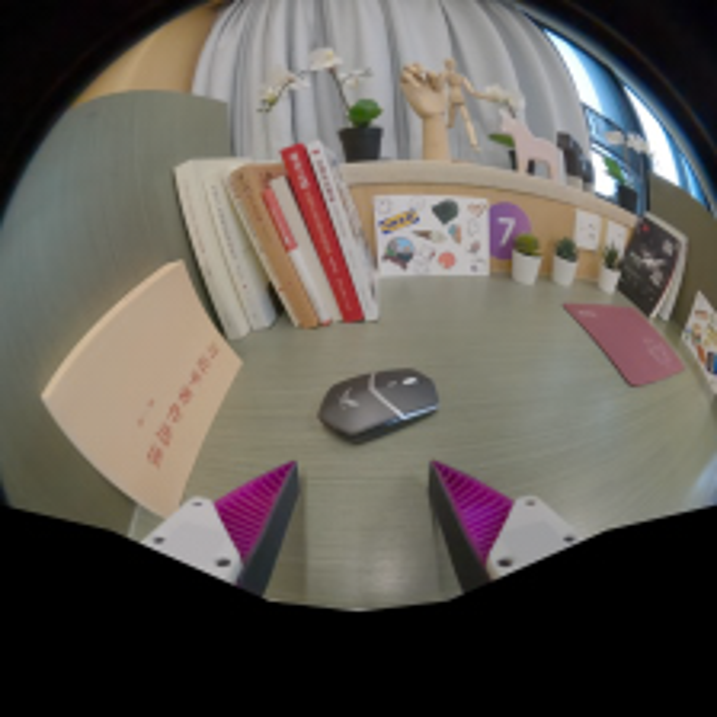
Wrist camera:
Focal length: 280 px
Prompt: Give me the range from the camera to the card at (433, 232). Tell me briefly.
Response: Maybe 45.0 cm.

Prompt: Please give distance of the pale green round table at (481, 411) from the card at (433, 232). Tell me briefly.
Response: About 34.5 cm, straight-line.

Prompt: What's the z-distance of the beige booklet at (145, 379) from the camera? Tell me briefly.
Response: Looks like 18.8 cm.

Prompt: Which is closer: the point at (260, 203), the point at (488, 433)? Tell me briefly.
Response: The point at (488, 433), it seems.

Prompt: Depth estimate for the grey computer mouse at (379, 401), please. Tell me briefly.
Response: Depth: 22.7 cm.

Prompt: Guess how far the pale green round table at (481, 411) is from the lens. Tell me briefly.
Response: The pale green round table at (481, 411) sits about 24.0 cm away.

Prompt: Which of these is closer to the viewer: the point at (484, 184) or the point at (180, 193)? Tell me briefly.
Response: The point at (180, 193) sits closer.

